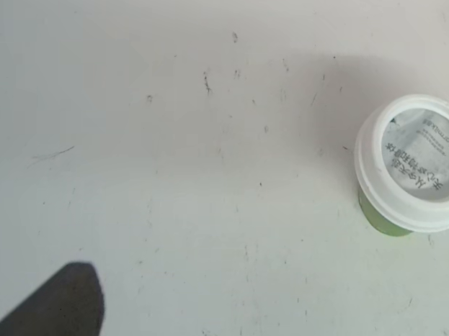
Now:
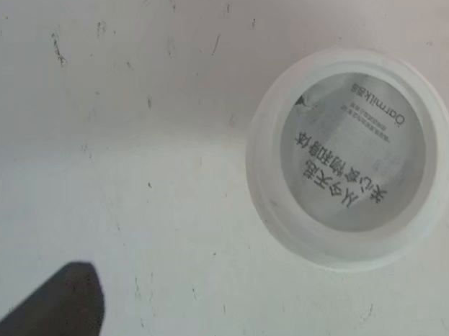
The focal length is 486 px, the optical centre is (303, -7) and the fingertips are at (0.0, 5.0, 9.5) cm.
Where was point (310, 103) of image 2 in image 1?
[398, 125]
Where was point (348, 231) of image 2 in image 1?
[419, 198]
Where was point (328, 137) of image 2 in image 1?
[408, 147]
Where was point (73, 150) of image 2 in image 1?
[211, 151]
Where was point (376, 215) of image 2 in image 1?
[436, 195]
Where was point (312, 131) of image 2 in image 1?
[396, 143]
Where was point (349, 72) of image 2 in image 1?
[424, 108]
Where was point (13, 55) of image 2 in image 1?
[175, 82]
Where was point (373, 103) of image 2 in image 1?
[436, 131]
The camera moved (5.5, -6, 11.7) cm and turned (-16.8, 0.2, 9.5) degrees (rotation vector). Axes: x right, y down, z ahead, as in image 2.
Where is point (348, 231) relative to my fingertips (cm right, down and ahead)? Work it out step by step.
In image 1: (419, 198)
Lens distortion: small
With the camera's turn undone = (419, 198) rotated by (16.8, -0.2, -9.5) degrees = (428, 25)
Disparity in y = 25 - 231 = -206 px
Pixels from centre = 25 - (-7) = 32 px
Depth = (focal length * move down - pixels from centre * move ahead) / disparity = (486 * (-6) - 32 * 11.7) / (-206) = (-2916 - 374.4) / (-206) = -3290.4 / (-206) = 16.0 cm
Right of the camera: about 1.4 cm
Down from the camera: about 7.3 cm
From the fingertips = (right, down, depth) - fingertips = (1.4, 7.3, 16.0) - (0.0, 5.0, 9.5) = (1.4, 2.3, 6.5) cm
If I closed now, would that point be between the fingertips? no
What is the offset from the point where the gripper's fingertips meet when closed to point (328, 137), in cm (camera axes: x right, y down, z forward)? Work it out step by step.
In image 1: (408, 147)
Lens distortion: small
With the camera's turn undone = (408, 147) rotated by (16.8, -0.2, -9.5) degrees = (413, -18)
Disparity in y = -18 - 137 = -155 px
Pixels from centre = -18 - (-7) = -11 px
Depth = (focal length * move down - pixels from centre * move ahead) / disparity = (486 * (-6) - (-11) * 11.7) / (-155) = (-2916 - (-128.7)) / (-155) = -2787.3 / (-155) = 18.0 cm
Right of the camera: about 0.9 cm
Down from the camera: about 5.0 cm
From the fingertips = (right, down, depth) - fingertips = (0.9, 5.0, 18.0) - (0.0, 5.0, 9.5) = (0.9, 0.0, 8.5) cm
If I closed now, would that point be between the fingertips? no
